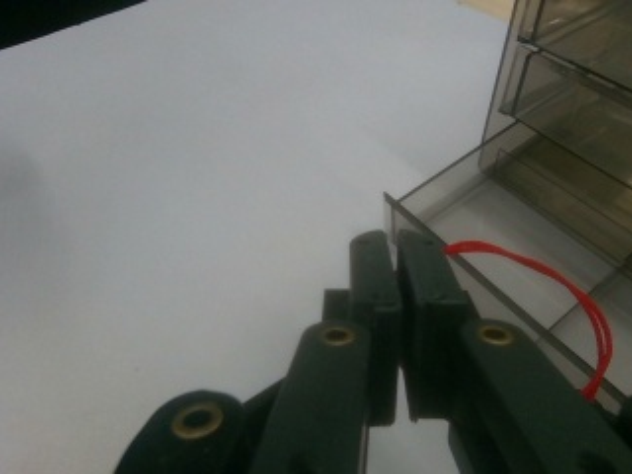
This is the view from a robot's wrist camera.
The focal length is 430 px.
The photo places the surface at 315,56 at a depth of 0.305 metres.
The photo places the surface at 180,208 at a depth of 0.227 metres.
The photo places the surface at 109,204 at a depth of 0.235 metres.
The photo places the surface at 155,334 at a depth of 0.184 metres.
The photo places the surface at 518,289 at a depth of 0.174 metres.
